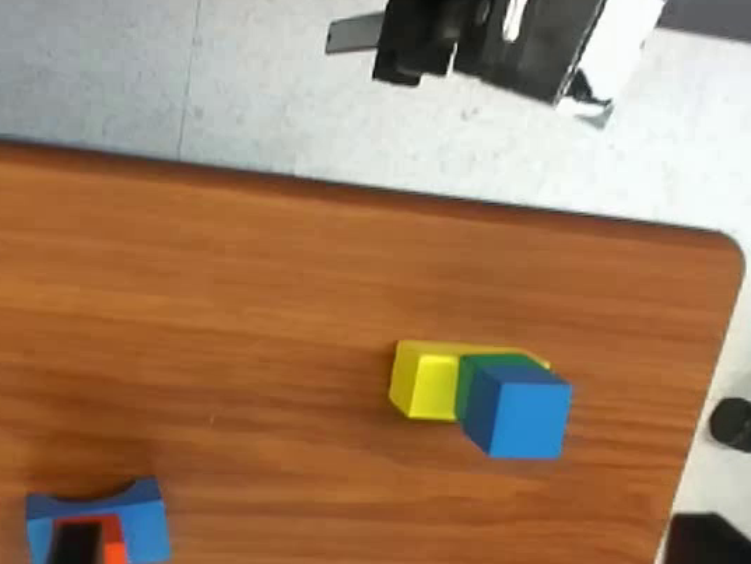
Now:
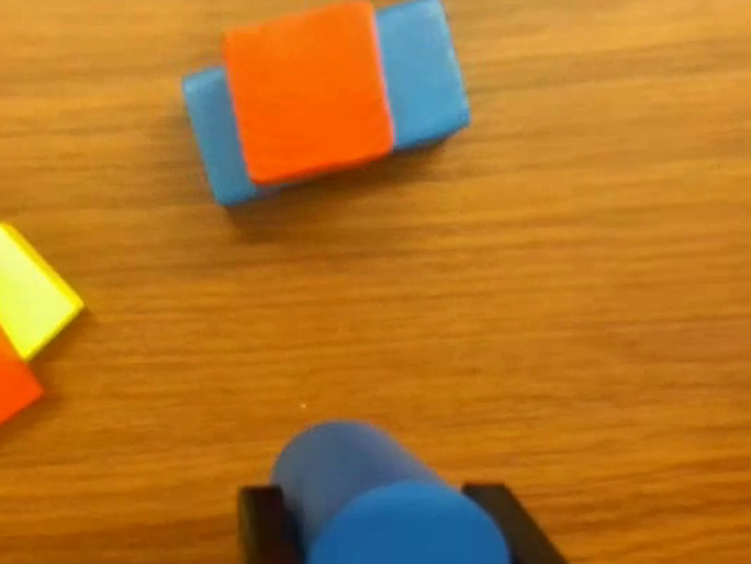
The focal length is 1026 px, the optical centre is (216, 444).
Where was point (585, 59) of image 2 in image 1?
[235, 505]
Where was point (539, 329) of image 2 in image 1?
out of view
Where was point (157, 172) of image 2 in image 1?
[1, 529]
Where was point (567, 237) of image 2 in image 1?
out of view
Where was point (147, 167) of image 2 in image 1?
out of view
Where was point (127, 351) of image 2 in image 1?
out of view
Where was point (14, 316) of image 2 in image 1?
out of view
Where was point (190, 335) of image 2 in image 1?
out of view
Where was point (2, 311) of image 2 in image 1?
out of view
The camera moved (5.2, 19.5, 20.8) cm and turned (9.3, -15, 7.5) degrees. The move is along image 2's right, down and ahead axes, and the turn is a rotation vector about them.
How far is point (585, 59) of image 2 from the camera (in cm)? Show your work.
Same point in image 1: (235, 505)
Lens distortion: small
With the camera's turn undone = (235, 505) rotated by (-9.3, 15, -7.5) degrees = (535, 660)
Shift in y = 660 − 59 = 601 px
Pixels from centre = 660 − 444 = 216 px
Depth = (focal length × move down − pixels from centre × move ahead) ÷ shift = (1026 × 19.5 − 216 × 20.8) ÷ 601 = (20007 − 4492.8) ÷ 601 = 15514.2 ÷ 601 = 25.8 cm
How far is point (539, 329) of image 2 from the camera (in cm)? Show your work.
Same point in image 1: out of view, so can't triangulate
Depth ≈ 27.2 cm
